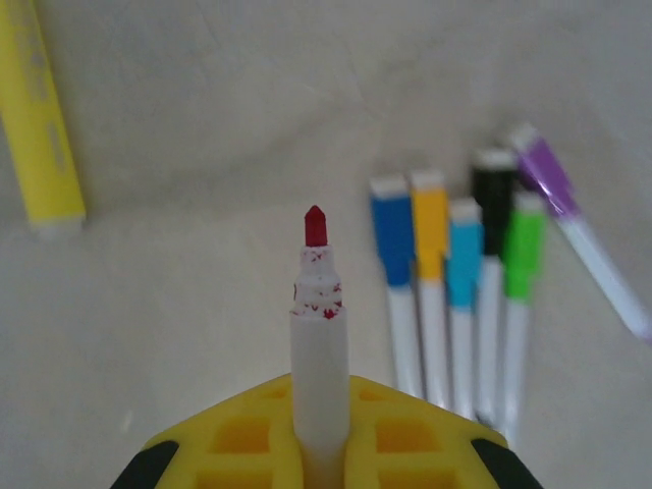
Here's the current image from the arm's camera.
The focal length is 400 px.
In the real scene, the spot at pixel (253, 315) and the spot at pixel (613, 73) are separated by 168 mm, point to point.
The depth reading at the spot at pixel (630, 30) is 153 mm.
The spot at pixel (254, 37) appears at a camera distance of 133 mm.
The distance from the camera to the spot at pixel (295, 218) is 146 mm.
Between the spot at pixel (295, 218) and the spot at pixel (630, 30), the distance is 147 mm.
